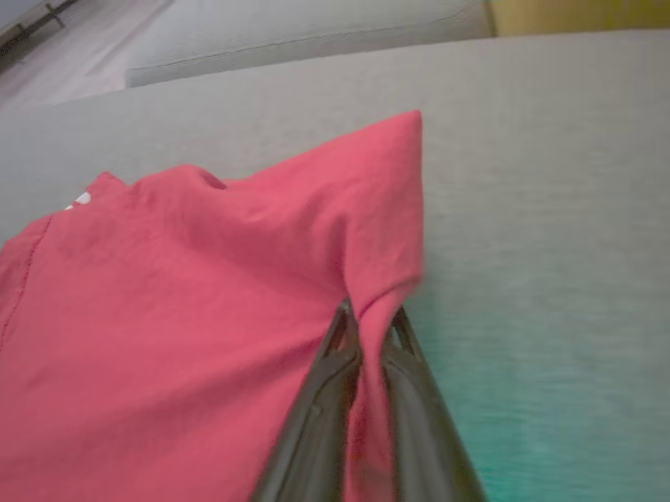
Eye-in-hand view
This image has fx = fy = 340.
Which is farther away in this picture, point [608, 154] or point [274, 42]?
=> Point [274, 42]
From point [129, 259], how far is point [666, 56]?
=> About 36.7 cm
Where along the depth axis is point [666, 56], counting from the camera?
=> About 22.7 cm
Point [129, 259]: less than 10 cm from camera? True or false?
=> False
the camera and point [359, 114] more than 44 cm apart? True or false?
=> False
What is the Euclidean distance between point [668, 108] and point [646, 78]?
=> About 3.8 cm
